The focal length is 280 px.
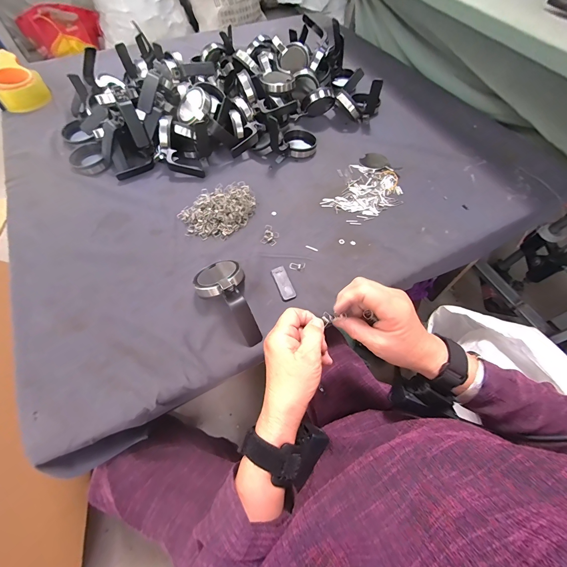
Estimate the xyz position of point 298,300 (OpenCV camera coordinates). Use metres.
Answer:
(0.021, 0.024, 0.405)

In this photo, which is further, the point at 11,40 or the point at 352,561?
the point at 11,40

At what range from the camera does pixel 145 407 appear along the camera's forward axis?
0.332m

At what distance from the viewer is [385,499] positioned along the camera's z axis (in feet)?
0.710

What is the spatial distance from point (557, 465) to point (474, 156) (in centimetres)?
57.6

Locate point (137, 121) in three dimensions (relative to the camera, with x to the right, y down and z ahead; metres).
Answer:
(-0.254, -0.281, 0.479)

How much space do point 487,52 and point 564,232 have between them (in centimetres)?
58.3

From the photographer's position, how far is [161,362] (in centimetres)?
35.4

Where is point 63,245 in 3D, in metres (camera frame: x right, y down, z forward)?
(-0.348, -0.061, 0.438)

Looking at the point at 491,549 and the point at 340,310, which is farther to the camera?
the point at 340,310

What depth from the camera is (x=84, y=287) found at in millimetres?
402

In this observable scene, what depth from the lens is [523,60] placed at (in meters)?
0.471

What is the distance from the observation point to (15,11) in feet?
5.237

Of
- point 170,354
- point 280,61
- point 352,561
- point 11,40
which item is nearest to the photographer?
point 352,561

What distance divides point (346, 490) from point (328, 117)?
692mm

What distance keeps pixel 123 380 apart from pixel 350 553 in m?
0.295

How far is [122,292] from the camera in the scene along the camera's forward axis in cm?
40.4

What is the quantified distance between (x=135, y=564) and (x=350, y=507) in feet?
2.363

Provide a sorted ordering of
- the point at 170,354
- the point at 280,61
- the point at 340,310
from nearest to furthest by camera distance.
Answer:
the point at 340,310 < the point at 170,354 < the point at 280,61

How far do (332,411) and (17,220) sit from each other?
1.992ft

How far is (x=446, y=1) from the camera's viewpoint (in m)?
0.533

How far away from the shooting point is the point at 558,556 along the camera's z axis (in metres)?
0.134
